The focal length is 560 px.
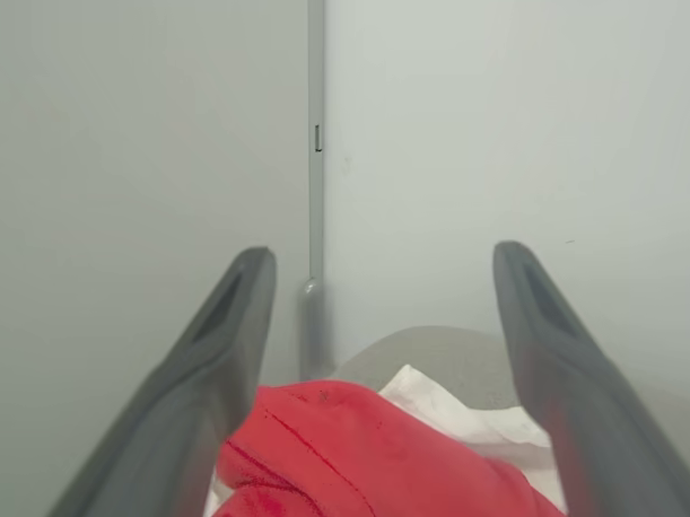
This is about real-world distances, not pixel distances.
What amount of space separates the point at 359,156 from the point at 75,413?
427 millimetres

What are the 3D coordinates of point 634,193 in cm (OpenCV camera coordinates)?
(29.9, -6.7, 54.2)

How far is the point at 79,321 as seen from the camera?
0.533 m

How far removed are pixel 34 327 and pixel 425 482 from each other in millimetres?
379

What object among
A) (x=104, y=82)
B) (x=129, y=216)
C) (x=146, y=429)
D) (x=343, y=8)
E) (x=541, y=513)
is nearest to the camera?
(x=146, y=429)

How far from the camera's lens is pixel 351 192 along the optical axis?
29.92 inches

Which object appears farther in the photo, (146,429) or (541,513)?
(541,513)

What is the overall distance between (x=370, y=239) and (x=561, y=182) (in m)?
0.280

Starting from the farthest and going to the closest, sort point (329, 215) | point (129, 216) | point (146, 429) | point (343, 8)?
point (329, 215), point (343, 8), point (129, 216), point (146, 429)

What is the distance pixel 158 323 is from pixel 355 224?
0.290 m

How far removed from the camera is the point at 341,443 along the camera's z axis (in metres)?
0.269

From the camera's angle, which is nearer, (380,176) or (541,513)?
(541,513)

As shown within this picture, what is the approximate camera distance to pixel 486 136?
61.8cm

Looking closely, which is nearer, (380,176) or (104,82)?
(104,82)

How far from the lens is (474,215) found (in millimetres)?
660

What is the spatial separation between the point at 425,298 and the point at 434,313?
0.024 metres

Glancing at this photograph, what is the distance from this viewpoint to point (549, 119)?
56.9 cm

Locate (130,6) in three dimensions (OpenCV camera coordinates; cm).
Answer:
(-18.3, -21.6, 48.0)

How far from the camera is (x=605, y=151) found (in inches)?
21.47

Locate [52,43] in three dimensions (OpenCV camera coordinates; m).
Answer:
(-0.224, -0.166, 0.438)

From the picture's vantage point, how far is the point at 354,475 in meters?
0.255

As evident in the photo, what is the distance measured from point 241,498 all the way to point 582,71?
0.497m

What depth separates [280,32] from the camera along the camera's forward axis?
2.057 feet
